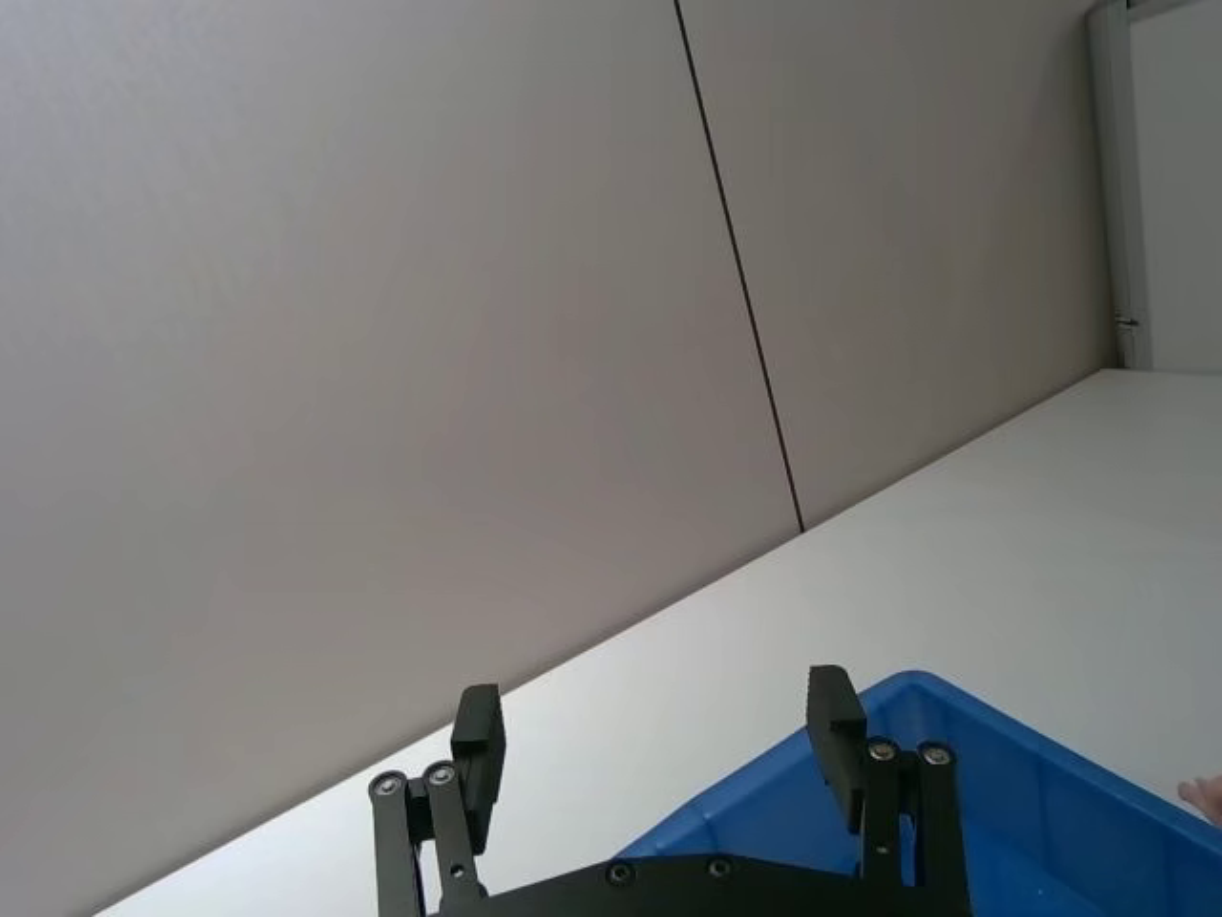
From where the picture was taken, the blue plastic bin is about 30 centimeters away.
